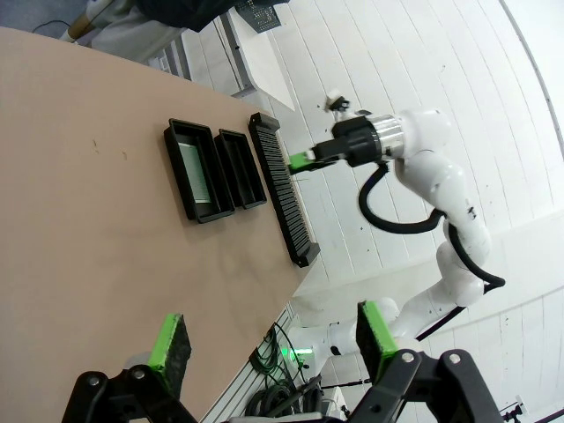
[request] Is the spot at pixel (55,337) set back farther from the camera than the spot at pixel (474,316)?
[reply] Nope.
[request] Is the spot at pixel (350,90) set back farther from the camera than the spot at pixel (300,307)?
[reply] Nope.
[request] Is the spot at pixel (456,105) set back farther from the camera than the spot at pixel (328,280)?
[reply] Nope.
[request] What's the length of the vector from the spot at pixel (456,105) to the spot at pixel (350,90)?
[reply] distance from the spot at pixel (456,105) to the spot at pixel (350,90) is roughly 70 cm
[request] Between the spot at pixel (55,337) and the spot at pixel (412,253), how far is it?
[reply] The direct distance between the spot at pixel (412,253) and the spot at pixel (55,337) works out to 204 cm.
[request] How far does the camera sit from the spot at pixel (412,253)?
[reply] From where the picture was taken, the spot at pixel (412,253) is about 197 cm away.
